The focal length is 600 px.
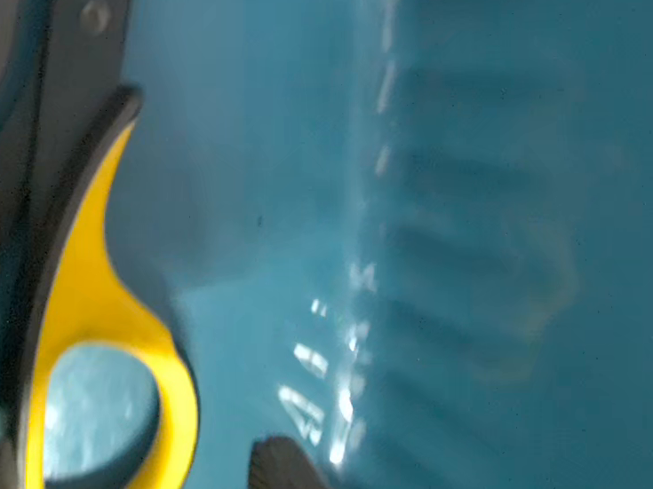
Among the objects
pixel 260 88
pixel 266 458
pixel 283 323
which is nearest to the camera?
pixel 266 458

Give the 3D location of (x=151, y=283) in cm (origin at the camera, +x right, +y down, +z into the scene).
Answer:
(-3.4, 0.8, 11.6)

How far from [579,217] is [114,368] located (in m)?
0.091

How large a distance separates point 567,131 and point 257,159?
0.054 metres

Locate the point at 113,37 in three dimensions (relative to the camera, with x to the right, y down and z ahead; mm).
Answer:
(-33, -30, 85)

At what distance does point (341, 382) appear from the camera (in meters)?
0.160

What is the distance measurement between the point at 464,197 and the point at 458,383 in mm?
40

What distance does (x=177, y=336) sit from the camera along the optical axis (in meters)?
0.124

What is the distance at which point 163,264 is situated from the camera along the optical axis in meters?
0.116

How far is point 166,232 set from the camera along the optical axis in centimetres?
11.3

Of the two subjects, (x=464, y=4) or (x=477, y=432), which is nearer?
(x=464, y=4)

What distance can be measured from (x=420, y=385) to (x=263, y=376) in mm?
35

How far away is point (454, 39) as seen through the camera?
4.67 inches

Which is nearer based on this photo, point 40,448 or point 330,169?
point 40,448

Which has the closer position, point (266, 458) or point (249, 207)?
point (266, 458)

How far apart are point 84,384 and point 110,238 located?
0.033 metres

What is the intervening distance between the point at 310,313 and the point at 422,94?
5.3 centimetres

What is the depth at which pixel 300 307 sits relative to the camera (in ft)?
0.472

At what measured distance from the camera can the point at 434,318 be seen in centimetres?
14.4

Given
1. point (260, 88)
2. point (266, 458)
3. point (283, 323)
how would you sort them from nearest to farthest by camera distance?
point (266, 458), point (260, 88), point (283, 323)

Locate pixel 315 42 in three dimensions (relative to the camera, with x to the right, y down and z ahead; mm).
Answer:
(-2, -37, 116)

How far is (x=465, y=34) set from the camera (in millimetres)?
117

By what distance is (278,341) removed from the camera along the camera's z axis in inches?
5.67
